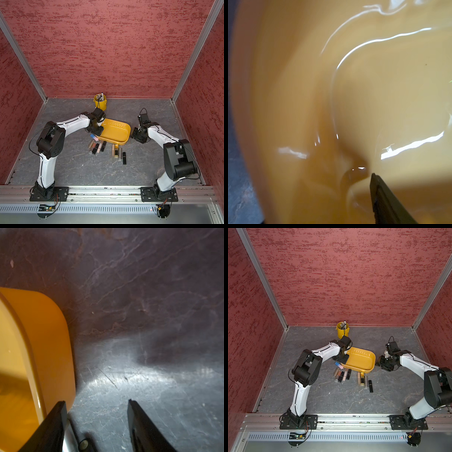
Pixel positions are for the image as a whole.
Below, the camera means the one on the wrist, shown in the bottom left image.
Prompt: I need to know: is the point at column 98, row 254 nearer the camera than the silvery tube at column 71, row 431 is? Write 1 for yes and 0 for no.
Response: 1

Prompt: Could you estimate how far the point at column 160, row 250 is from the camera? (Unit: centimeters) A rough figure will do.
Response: 10

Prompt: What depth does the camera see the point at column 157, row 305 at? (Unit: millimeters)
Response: 107

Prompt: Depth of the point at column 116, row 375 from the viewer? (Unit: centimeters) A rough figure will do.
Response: 14

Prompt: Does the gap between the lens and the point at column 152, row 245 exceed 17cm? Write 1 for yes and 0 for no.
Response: 0

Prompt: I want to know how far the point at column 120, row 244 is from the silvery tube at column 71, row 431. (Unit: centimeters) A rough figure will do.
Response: 22

